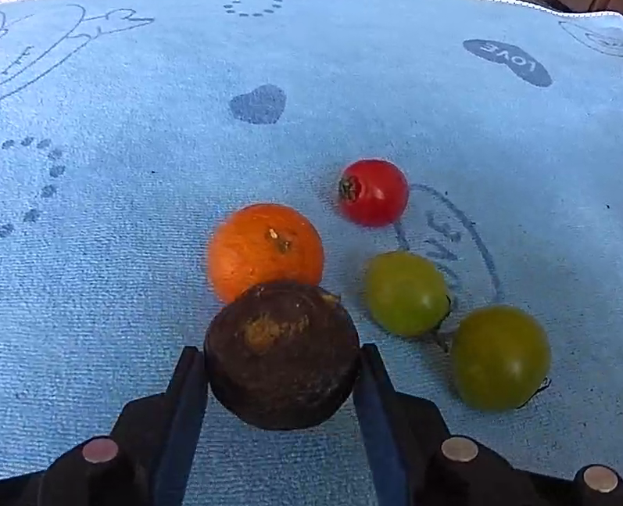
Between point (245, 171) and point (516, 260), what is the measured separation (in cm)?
12.8

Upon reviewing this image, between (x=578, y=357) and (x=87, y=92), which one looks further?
(x=87, y=92)

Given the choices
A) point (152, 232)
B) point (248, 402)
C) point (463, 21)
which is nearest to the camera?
point (248, 402)

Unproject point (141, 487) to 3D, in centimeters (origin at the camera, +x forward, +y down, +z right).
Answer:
(7.2, 4.0, -2.8)

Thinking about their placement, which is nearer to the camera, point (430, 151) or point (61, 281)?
point (61, 281)

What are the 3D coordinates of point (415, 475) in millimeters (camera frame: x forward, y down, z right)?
(76, 39, 18)

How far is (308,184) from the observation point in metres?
0.21

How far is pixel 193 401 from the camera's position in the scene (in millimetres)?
106

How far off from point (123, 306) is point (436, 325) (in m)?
0.11

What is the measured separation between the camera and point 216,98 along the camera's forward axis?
0.805ft

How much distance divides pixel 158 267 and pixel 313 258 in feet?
0.20

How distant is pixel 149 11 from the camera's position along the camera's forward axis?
0.32m

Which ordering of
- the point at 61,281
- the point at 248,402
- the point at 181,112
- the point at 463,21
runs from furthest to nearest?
1. the point at 463,21
2. the point at 181,112
3. the point at 61,281
4. the point at 248,402

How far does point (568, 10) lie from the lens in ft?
6.65

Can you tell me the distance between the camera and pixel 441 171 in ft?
0.76

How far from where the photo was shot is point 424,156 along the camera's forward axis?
0.24m

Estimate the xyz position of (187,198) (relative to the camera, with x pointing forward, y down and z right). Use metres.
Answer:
(0.197, -0.023, -0.052)

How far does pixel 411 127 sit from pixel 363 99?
3.3 centimetres

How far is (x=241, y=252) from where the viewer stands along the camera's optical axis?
0.493ft

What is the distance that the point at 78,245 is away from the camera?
0.566 feet

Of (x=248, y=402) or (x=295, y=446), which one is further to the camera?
(x=295, y=446)

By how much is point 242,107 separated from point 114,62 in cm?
9.3

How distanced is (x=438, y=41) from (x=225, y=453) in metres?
0.33
